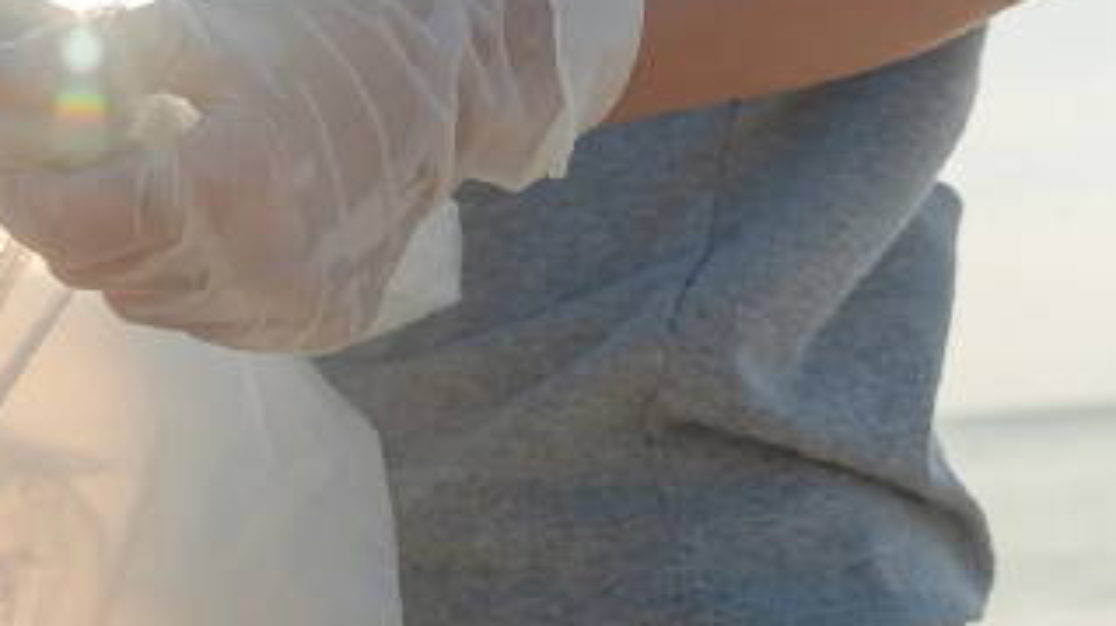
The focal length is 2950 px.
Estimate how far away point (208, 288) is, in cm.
85.5
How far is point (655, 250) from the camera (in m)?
1.036
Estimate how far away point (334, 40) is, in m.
0.885
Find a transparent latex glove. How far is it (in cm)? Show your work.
Pixel: (309, 127)
Opposite edges: (15, 232), (638, 8)
Apparent span = √((638 - 15)² + (232 - 8)²) = 662 px
Physical span ≈ 19.6 cm
Depth = focal length × physical span / apparent span = 2950 × 19.6 / 662 = 87.3 cm
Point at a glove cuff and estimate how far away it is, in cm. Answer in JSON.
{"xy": [585, 26], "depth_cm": 89.9}
